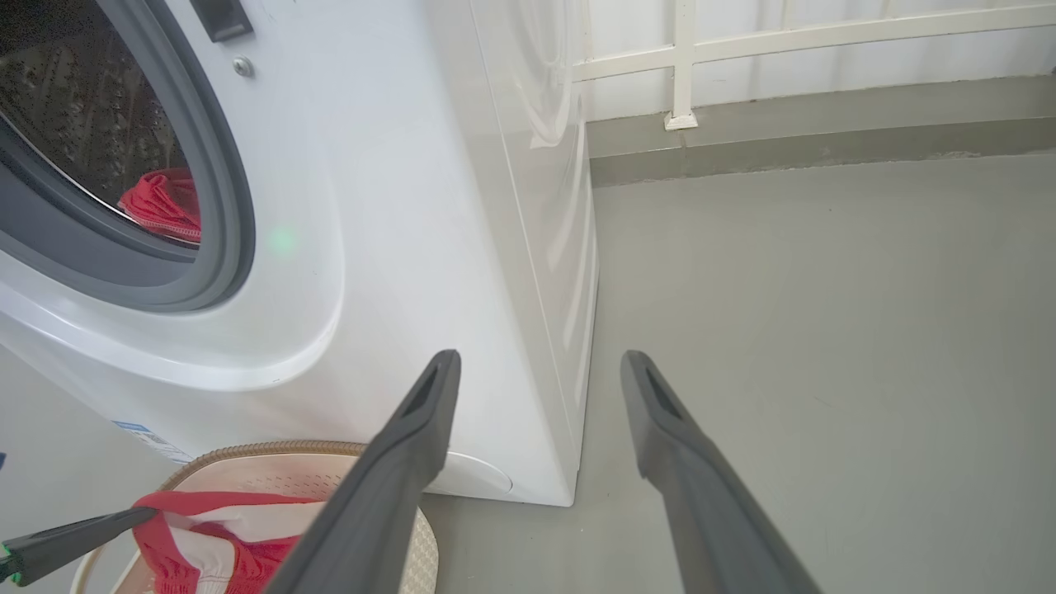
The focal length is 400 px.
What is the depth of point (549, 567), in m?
0.380
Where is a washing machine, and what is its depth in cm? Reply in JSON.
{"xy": [368, 122], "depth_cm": 16.2}
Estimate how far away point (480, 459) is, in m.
0.355
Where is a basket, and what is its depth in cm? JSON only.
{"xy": [299, 469], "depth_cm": 41.0}
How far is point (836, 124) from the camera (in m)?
0.780
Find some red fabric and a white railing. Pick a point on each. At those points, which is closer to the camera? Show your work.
Red fabric: pixel (159, 203), depth ≈ 33.9 cm
White railing: pixel (647, 58), depth ≈ 80.5 cm
Comparison: 33.9 < 80.5
Closer to the camera: red fabric
